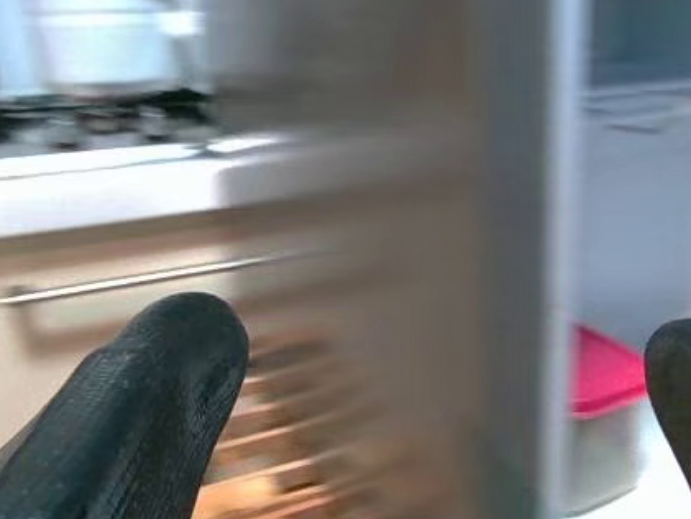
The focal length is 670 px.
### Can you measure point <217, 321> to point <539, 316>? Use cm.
Close to 12.6 cm.

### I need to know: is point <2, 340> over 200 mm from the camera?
Yes

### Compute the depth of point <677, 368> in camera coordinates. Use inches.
It's 3.5 in away.

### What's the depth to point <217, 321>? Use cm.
Its depth is about 9.4 cm.

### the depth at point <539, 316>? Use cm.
Roughly 19.4 cm.

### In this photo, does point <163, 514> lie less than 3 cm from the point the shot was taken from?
No

